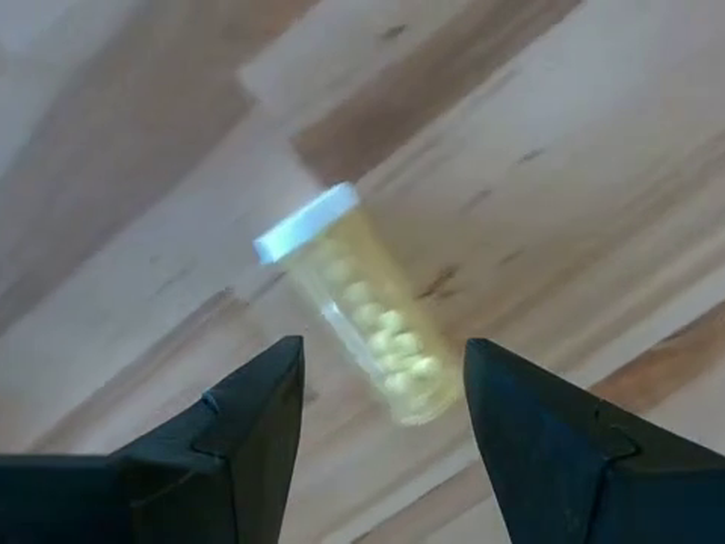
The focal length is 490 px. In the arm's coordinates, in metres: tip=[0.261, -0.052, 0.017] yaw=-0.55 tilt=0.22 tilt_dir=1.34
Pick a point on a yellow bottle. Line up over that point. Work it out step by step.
Yellow bottle: pixel (369, 327)
Going straight down, the gripper lands at: (392, 323)
Error right in the image ≈ -0.008 m
Error up in the image ≈ -0.001 m
Image right, in the arm's axes = (cos(yaw), sin(yaw)) = (cos(-0.55), sin(-0.55)) = (0.853, -0.523)
Image up, in the arm's axes = (-sin(yaw), cos(yaw)) = (0.523, 0.853)
Move = error right × image right + error up × image up = -0.008 × (0.853, -0.523) + (-0.001) × (0.523, 0.853) = (-0.007, 0.003) m
New position = tip + move = (0.261, -0.052) + (-0.007, 0.003) = (0.254, -0.049) m
Length of the move = √((-0.007)² + 0.003²) = 0.008 m
Lined up before the move (within 0.02 m)? 0.008 < 0.02, so yes
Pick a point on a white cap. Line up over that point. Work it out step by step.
White cap: pixel (305, 224)
Going straight down, the gripper lands at: (392, 323)
Error right in the image ≈ -0.026 m
Error up in the image ≈ 0.030 m
Image right, in the arm's axes = (cos(yaw), sin(yaw)) = (cos(-0.55), sin(-0.55)) = (0.853, -0.523)
Image up, in the arm's axes = (-sin(yaw), cos(yaw)) = (0.523, 0.853)
Move = error right × image right + error up × image up = -0.026 × (0.853, -0.523) + 0.030 × (0.523, 0.853) = (-0.006, 0.039) m
New position = tip + move = (0.261, -0.052) + (-0.006, 0.039) = (0.255, -0.013) m
Length of the move = √((-0.006)² + 0.039²) = 0.039 m
Lined up before the move (within 0.02 m)? 0.039 ≥ 0.02, so no
